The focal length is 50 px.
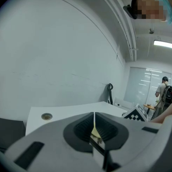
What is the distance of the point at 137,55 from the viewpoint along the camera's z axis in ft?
5.675

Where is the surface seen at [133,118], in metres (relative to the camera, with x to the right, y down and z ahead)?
(0.136, 0.097, 0.102)

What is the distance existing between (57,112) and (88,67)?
713mm

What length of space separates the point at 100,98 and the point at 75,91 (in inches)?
27.77

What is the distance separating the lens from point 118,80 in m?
1.798

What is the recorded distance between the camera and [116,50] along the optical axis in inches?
52.80

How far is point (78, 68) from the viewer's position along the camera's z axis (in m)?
0.719

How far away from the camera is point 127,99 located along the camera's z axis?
197.1 centimetres

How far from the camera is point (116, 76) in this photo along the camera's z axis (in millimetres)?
1624

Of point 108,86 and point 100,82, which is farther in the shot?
point 108,86

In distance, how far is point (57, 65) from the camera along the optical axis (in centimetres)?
55.0

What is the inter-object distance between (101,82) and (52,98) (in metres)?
0.925

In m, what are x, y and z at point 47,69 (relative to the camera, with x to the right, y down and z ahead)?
(-0.401, -0.173, 0.495)

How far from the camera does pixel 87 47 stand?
73.3cm

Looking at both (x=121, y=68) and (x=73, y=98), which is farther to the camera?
(x=121, y=68)

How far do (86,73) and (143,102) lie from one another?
2.649 m

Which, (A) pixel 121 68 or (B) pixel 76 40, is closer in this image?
(B) pixel 76 40
